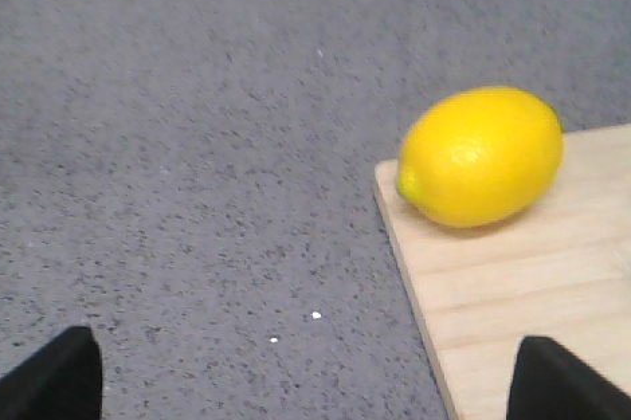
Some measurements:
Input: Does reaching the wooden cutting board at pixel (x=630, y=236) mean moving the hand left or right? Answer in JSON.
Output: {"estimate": "right"}
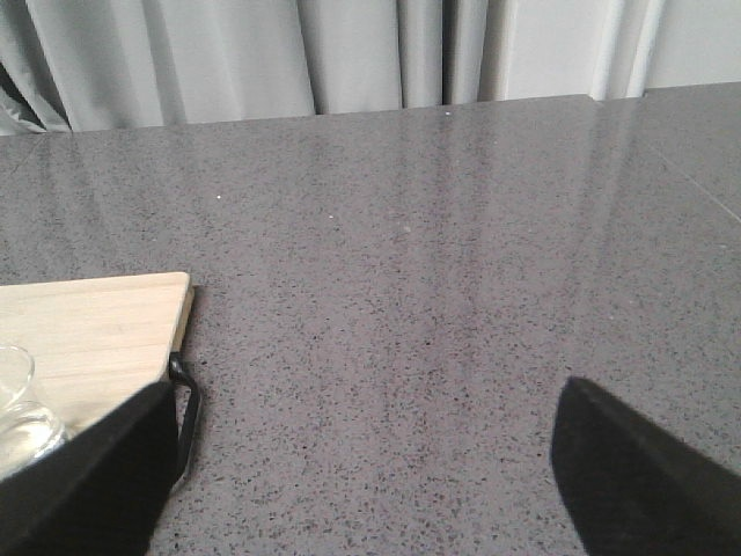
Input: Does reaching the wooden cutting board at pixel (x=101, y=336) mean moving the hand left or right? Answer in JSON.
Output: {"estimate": "left"}
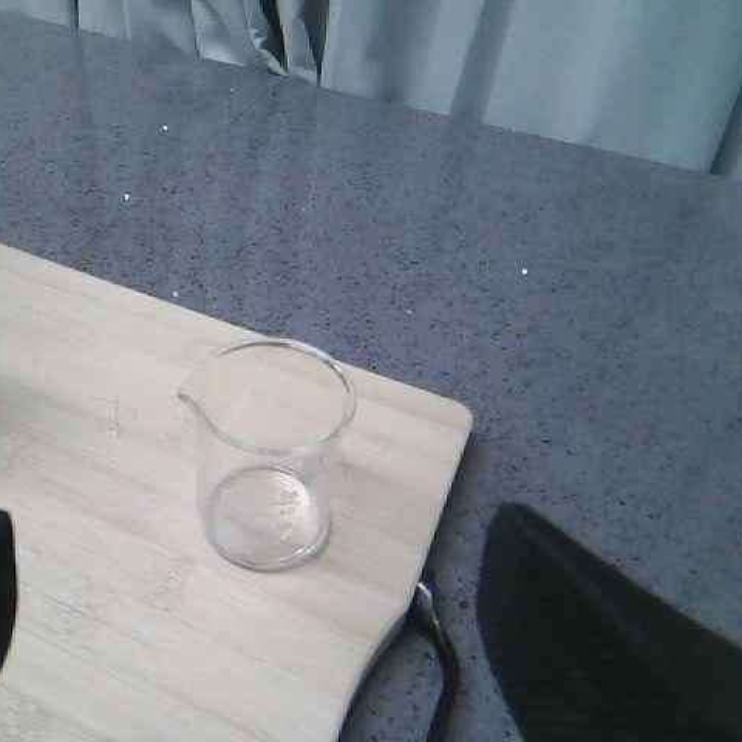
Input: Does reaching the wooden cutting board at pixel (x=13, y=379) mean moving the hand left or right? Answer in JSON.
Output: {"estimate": "left"}
